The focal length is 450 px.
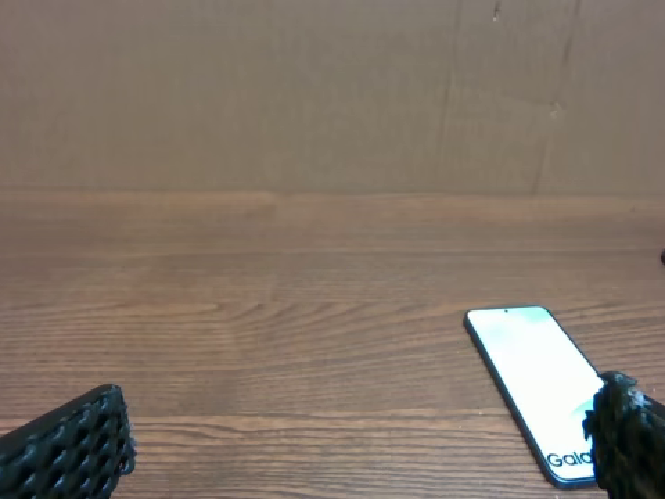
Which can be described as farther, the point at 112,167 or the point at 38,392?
the point at 112,167

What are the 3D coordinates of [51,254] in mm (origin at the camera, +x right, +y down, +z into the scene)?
(-289, 5, 471)

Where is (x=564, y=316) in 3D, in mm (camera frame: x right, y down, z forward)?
(205, 59, 390)

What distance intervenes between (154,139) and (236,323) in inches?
12.80

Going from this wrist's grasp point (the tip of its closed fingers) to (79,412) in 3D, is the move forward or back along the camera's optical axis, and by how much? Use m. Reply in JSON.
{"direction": "back", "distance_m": 0.017}

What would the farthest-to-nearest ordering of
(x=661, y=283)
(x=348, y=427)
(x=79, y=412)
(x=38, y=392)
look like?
(x=661, y=283) → (x=38, y=392) → (x=348, y=427) → (x=79, y=412)

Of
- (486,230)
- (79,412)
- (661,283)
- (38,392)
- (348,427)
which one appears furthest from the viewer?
(486,230)

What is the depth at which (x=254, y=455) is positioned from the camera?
0.889 ft

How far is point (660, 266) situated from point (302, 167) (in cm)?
43.4

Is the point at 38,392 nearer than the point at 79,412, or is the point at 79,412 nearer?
the point at 79,412

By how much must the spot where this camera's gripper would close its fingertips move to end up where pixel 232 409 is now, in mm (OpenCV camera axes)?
(-69, 72, 206)

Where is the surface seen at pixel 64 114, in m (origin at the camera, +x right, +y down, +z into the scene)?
(-0.333, -0.168, 0.567)

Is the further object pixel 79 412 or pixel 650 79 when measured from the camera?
pixel 650 79

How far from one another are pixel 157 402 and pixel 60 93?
44.0cm

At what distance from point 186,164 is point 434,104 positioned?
0.33 metres

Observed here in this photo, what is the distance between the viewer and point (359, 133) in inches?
23.13

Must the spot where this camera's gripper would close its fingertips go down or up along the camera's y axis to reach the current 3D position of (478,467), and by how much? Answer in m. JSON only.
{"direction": "down", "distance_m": 0.096}

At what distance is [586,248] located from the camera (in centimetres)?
49.3

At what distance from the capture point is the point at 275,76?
550mm

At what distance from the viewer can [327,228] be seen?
52.7 cm

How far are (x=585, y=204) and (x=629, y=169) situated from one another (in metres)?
0.10

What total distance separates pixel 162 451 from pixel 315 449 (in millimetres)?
92

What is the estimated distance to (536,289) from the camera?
425 mm

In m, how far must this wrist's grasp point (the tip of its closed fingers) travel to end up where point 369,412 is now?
0.22

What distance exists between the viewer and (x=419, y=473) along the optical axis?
0.26 metres

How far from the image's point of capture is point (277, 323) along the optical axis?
379mm

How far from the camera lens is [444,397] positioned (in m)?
0.31
